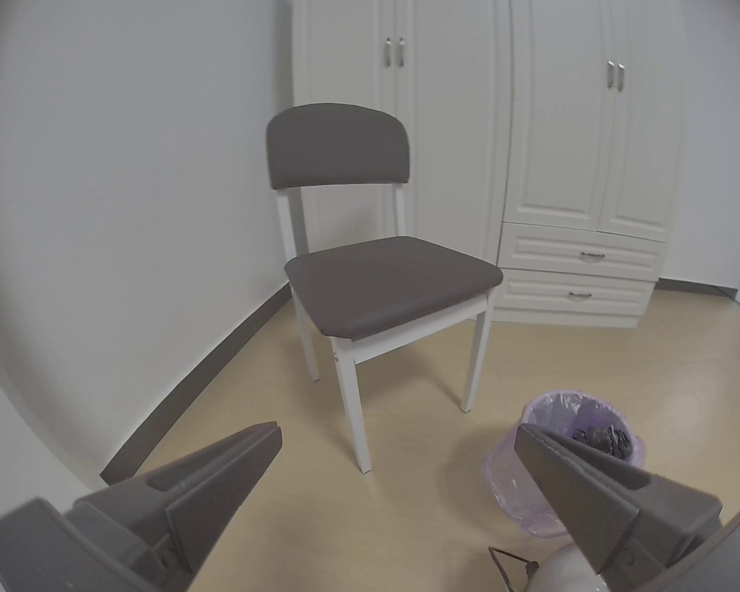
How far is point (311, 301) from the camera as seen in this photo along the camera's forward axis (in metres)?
0.424

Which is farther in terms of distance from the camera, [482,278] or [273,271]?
[273,271]

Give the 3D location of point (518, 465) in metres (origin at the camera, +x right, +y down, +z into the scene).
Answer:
(0.240, 0.283, 0.343)

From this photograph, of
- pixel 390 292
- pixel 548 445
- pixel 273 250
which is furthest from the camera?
pixel 273 250

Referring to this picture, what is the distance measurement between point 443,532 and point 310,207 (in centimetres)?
113.4

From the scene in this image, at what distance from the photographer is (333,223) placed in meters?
1.057

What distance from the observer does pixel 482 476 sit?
1.666 feet

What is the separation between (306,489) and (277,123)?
33.23 inches

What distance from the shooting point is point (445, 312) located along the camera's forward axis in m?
0.466

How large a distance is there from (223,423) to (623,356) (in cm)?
147.8

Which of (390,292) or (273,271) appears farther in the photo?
(273,271)

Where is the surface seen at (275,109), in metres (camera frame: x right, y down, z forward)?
(-0.468, -0.891, 1.073)

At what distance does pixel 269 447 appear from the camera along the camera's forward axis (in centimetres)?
8.7

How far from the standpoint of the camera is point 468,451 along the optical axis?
0.576 meters

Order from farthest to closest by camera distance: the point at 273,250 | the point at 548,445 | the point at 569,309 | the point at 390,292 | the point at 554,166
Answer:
the point at 273,250, the point at 569,309, the point at 554,166, the point at 390,292, the point at 548,445

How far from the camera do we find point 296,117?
1.754 feet

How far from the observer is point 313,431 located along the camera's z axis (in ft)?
2.217

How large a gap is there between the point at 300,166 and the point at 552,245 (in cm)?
91.5

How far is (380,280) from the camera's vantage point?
474mm

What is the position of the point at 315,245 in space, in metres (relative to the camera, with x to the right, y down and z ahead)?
(-0.238, -0.216, 1.123)

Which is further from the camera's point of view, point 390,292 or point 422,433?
point 422,433

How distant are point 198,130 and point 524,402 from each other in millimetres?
1376

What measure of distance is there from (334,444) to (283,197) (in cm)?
63.8
